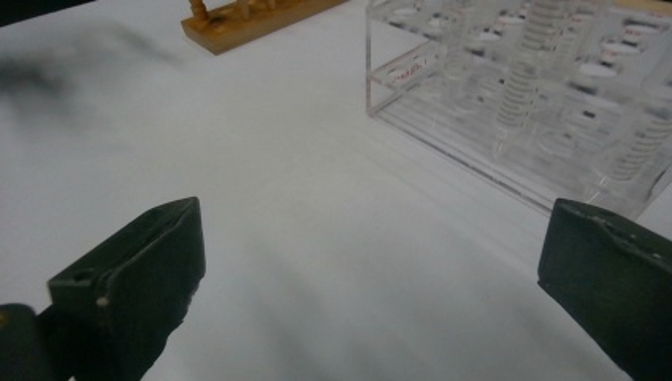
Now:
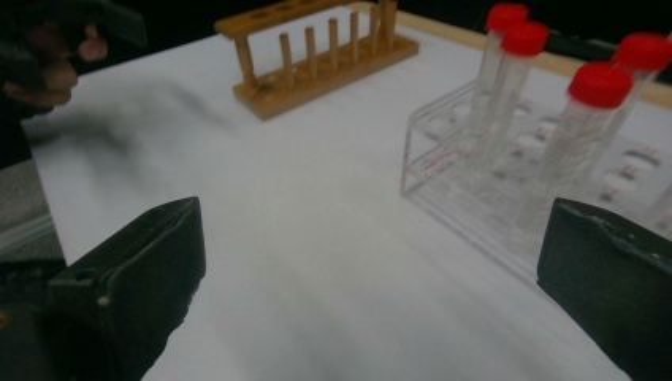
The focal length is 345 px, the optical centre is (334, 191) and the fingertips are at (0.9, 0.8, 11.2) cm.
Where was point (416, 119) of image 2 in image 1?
[375, 8]
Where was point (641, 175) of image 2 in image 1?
[646, 40]
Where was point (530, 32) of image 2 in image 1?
out of view
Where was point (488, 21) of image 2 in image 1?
out of view
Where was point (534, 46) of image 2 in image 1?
out of view
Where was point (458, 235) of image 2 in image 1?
[436, 150]
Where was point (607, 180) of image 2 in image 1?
[608, 46]
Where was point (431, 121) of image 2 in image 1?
[396, 10]
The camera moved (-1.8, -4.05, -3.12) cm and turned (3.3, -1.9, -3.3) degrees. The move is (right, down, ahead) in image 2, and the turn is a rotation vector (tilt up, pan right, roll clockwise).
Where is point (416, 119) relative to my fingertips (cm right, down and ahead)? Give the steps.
Same point in image 1: (375, 8)
Lens distortion: small
Without the rotation = (375, 8) rotated by (-3.3, 1.9, 3.3) degrees = (395, 35)
Parallax in y = 35 - 119 = -84 px
Pixels from centre = 35 - 191 = -156 px
Depth = (focal length * move down - pixels from centre * move ahead) / parallax = (345 * (-4.05) - (-156) * (-3.12)) / (-84) = (-1397.25 - 486.72) / (-84) = -1883.97 / (-84) = 22.4 cm
Right of the camera = (x - centre x) * depth / focal length = (416 - 334) * 22.4 / 345 = 5.3 cm
Down from the camera = (y - centre y) * depth / focal length = (119 - 191) * 22.4 / 345 = -4.7 cm
From the fingertips = (right, down, depth) - fingertips = (5.3, -4.7, 22.4) - (0.9, 0.8, 11.2) = (4.4, -5.5, 11.2) cm
Is that point where the fingertips would close? no
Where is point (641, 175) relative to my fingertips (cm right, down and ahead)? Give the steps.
Same point in image 1: (646, 40)
Lens distortion: small
Without the rotation = (646, 40) rotated by (-3.3, 1.9, 3.3) degrees = (668, 77)
Parallax in y = 77 - 175 = -98 px
Pixels from centre = 77 - 191 = -114 px
Depth = (focal length * move down - pixels from centre * move ahead) / parallax = (345 * (-4.05) - (-114) * (-3.12)) / (-98) = (-1397.25 - 355.68) / (-98) = -1752.93 / (-98) = 17.9 cm
Right of the camera ≈ 16.1 cm
Down from the camera ≈ -0.8 cm
From the fingertips = (right, down, depth) - fingertips = (16.1, -0.8, 17.9) - (0.9, 0.8, 11.2) = (15.2, -1.6, 6.7) cm
Is that point where the fingertips would close? no
